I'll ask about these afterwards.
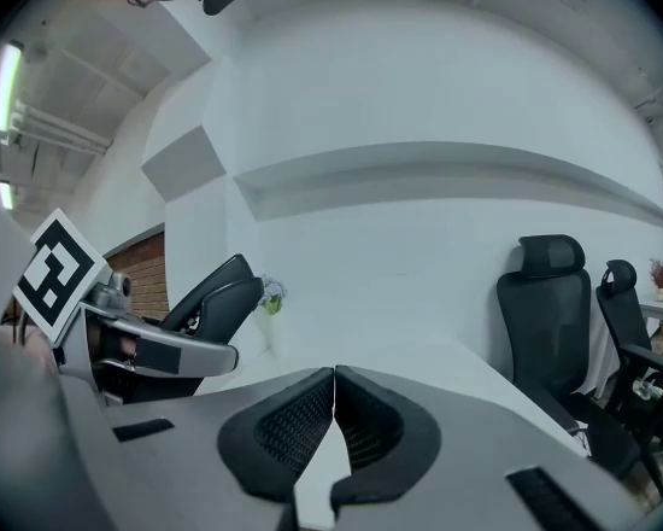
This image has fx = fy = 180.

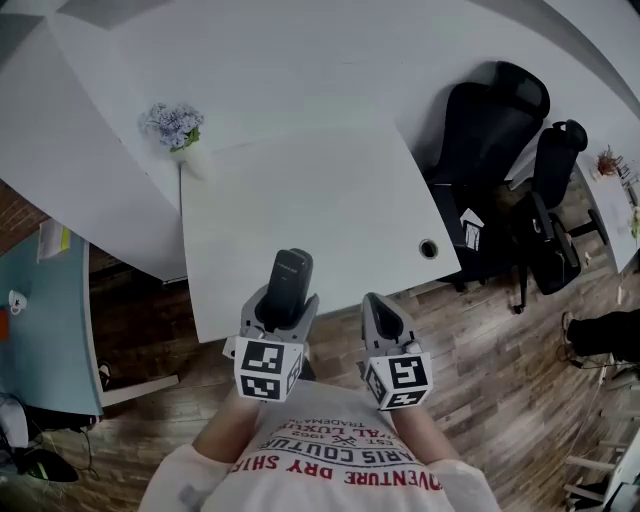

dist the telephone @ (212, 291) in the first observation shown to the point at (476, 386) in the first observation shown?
57.9 cm
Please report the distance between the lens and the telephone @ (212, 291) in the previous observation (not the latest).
14.3 cm
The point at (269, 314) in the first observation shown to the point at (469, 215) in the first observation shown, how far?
86.9 cm
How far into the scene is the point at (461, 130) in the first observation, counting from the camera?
47.7 cm
